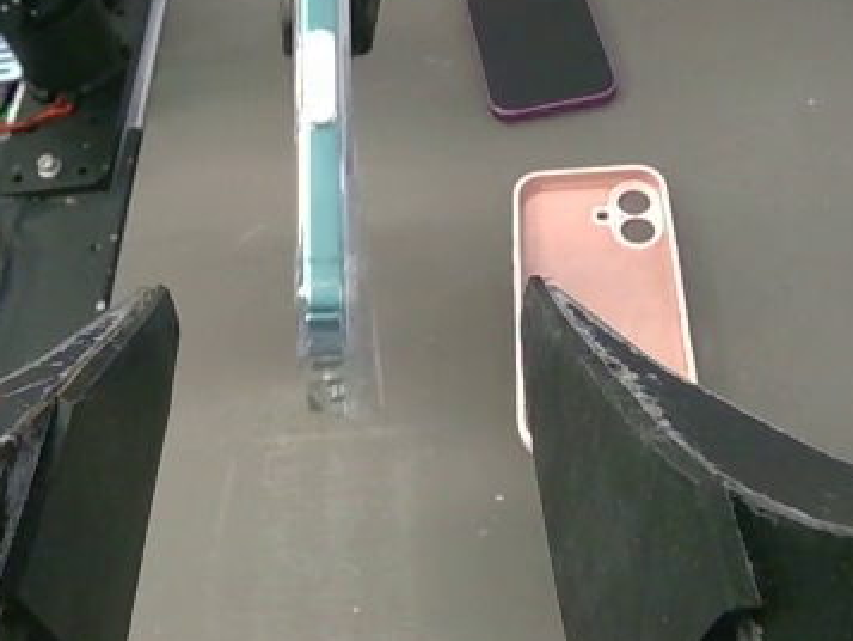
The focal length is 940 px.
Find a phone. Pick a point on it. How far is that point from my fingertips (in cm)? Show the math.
Where the fingertips would meet: pixel (348, 309), depth ≈ 14.9 cm
Phone: pixel (545, 60), depth ≈ 53.5 cm
Ahead = object depth - fingertip depth = 53.5 - 14.9 = 38.6 cm
Right of the fingertips ≈ 10.3 cm
Down from the fingertips ≈ -8.9 cm
Total distance = √(ahead² + right² + down²) = √(38.6² + 10.3² + (-8.9)²) = 40.9 cm
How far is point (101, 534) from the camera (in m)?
0.106
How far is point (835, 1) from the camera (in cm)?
53.5
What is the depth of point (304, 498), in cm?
40.4
